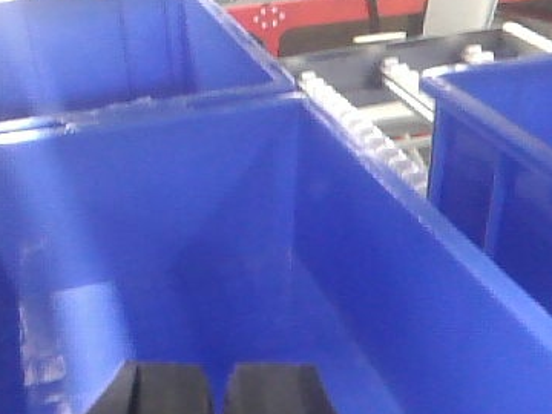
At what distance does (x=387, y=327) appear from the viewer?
23.83 inches

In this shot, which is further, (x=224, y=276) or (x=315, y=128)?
(x=224, y=276)

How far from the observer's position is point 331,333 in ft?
2.221

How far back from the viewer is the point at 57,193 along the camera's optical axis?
68.1 centimetres

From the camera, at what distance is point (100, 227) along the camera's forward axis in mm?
712

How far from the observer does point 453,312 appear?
50.8 centimetres

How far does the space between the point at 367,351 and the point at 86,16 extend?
69.1cm

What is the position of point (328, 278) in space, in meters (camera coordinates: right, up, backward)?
(0.048, -0.066, -0.709)

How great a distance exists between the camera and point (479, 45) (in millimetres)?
1316

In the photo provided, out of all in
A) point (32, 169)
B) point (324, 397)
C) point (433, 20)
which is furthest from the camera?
point (433, 20)

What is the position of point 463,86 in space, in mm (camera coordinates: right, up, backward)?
(183, 118, -783)

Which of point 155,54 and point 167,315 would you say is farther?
point 155,54

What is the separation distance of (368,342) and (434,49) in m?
0.769

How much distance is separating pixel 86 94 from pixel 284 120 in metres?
0.505

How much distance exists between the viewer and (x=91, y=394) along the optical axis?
1.970 ft

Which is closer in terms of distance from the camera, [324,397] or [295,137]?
[324,397]

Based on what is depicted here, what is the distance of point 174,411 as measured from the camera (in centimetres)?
10.7

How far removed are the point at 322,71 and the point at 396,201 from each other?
70.8 centimetres

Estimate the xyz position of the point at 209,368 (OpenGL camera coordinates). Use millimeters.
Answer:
(-56, -137, -636)

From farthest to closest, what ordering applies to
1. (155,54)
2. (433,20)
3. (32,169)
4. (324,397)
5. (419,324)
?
1. (433,20)
2. (155,54)
3. (32,169)
4. (419,324)
5. (324,397)

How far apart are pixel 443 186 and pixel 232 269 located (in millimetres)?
222

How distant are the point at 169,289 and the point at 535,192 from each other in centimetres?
33.7

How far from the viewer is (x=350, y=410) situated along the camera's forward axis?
595mm
